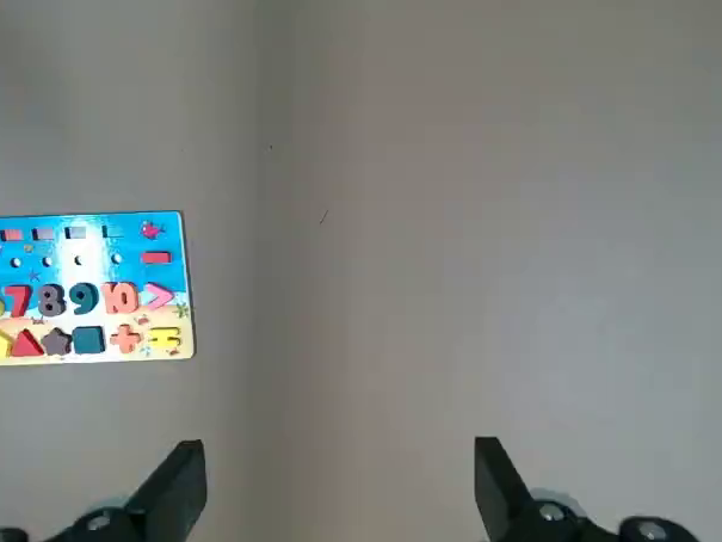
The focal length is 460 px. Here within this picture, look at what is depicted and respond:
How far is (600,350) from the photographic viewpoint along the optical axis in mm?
553

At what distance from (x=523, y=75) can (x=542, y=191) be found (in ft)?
0.43

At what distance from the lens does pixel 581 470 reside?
0.57 meters

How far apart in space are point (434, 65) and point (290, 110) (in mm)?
169

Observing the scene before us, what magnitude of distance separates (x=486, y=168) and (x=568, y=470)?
1.292 feet

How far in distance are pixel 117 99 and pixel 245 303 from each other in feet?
0.90

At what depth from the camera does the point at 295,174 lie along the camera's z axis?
1.758 ft

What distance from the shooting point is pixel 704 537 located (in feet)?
1.91

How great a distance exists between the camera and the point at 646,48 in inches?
19.90

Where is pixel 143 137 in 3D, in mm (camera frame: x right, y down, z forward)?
(-250, -153, 535)

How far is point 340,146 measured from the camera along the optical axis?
0.53 meters

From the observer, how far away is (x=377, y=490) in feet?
1.92

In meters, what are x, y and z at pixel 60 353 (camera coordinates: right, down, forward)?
(-0.369, 0.102, 0.567)

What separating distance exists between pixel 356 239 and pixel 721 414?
0.50m

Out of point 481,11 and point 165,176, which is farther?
point 165,176

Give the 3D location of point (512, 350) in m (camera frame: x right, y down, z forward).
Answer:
(0.184, 0.097, 0.556)

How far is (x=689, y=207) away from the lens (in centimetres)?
52.7

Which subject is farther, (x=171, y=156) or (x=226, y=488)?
(x=226, y=488)

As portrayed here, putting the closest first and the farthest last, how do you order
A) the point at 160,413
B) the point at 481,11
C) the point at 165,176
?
the point at 481,11 → the point at 165,176 → the point at 160,413

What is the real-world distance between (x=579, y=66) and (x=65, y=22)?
0.57m

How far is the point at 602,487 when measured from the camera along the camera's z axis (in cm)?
57.7

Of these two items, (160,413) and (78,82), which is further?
(160,413)

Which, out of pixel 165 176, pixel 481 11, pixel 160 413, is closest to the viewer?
pixel 481 11
